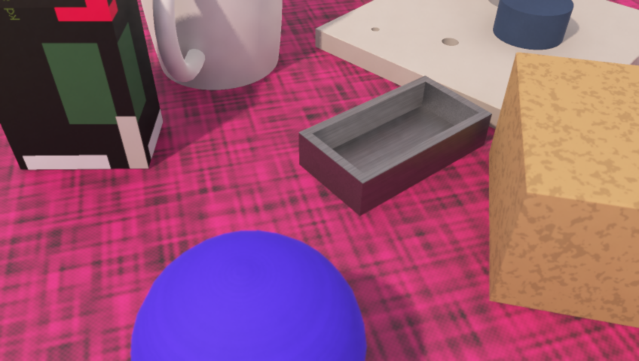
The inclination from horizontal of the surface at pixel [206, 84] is 82 deg.
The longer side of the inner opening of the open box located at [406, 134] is 7.6 cm.
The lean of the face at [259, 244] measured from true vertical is 67 deg.
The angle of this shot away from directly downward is 49 deg.
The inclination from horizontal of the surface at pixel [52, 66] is 90 deg.
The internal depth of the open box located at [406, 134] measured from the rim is 1.5 cm.
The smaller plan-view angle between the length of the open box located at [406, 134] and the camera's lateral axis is 38 deg.
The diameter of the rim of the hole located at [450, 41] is 1.0 cm.
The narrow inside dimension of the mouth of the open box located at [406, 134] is 3.6 cm.
